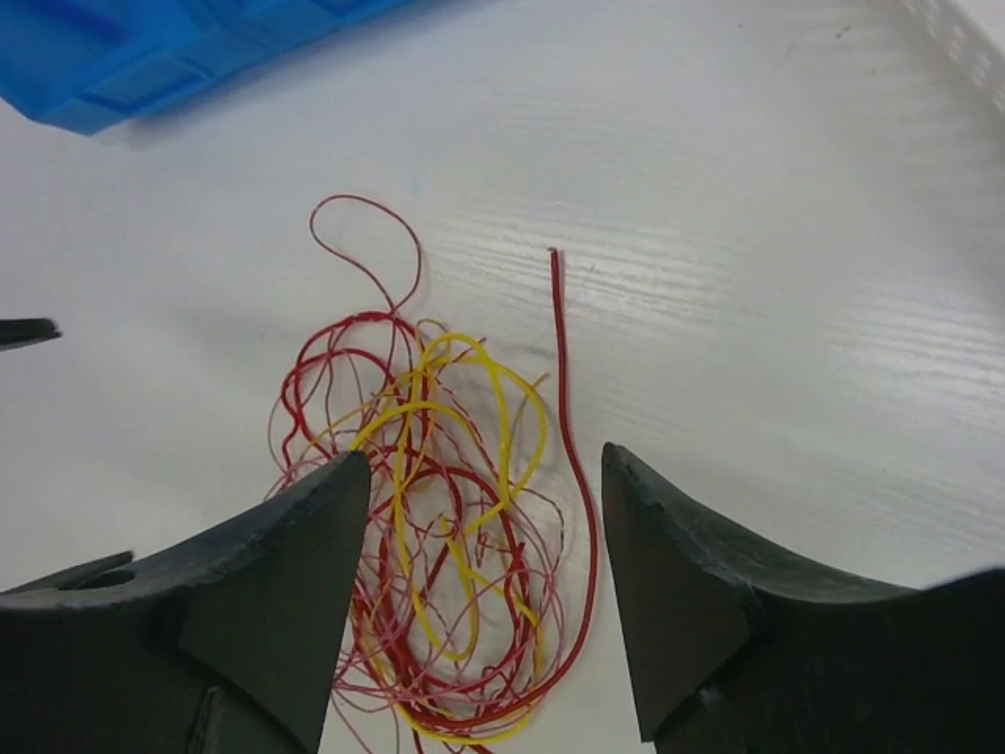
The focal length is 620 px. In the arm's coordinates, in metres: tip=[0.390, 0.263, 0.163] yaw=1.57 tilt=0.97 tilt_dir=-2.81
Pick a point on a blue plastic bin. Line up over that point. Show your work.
Blue plastic bin: at (113, 82)
Going straight down, the gripper lands at: (626, 430)
Error right in the picture: about -0.246 m
Error up in the picture: about 0.180 m
Picture right, in the arm's axes = (cos(yaw), sin(yaw)) = (cos(1.57), sin(1.57)) = (0.001, 1.000)
Picture up, in the arm's axes = (-sin(yaw), cos(yaw)) = (-1.000, 0.001)
Move = error right * picture right + error up * picture up = -0.246 * (0.001, 1.000) + 0.180 * (-1.000, 0.001) = (-0.180, -0.246) m
Goal = tip + move = (0.390, 0.263) + (-0.180, -0.246) = (0.210, 0.017) m
Distance to move = sqrt((-0.180)^2 + (-0.246)^2) = 0.305 m
Lined up before moving (within 0.02 m)? 0.305 >= 0.02, so no
